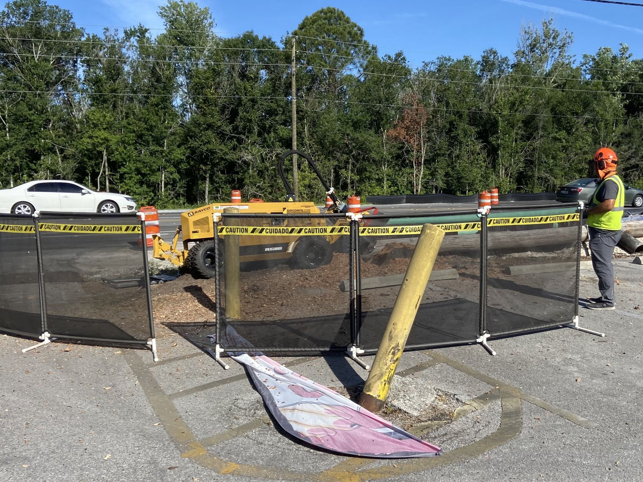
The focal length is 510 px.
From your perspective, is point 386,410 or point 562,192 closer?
point 386,410

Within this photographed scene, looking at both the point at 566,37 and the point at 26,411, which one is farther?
the point at 566,37

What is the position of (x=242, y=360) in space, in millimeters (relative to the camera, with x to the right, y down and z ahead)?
(-777, 1183, 5062)

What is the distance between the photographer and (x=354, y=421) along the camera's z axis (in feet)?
12.4

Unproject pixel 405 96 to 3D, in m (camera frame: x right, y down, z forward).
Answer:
(7.07, -12.12, 43.09)

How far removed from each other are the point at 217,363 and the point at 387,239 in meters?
2.17

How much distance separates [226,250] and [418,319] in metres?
2.22

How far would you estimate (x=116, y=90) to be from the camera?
37.0m

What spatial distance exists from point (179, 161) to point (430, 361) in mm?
32584

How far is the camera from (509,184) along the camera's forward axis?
1679 inches

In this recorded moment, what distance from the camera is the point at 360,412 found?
12.7 ft

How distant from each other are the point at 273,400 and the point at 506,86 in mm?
46612

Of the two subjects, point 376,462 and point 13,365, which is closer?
point 376,462

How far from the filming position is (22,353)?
5660mm

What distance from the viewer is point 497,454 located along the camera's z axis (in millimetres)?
3504

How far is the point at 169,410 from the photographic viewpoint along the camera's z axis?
425 centimetres

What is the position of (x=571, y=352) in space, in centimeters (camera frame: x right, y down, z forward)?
(267, 119, 548)

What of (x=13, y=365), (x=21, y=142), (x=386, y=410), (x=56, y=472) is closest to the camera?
(x=56, y=472)

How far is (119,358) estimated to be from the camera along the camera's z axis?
5.46 meters

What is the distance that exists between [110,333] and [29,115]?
3270 cm

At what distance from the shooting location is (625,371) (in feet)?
16.3

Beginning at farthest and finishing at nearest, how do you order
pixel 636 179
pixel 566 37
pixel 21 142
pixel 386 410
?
pixel 566 37 → pixel 636 179 → pixel 21 142 → pixel 386 410

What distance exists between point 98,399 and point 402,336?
268 cm
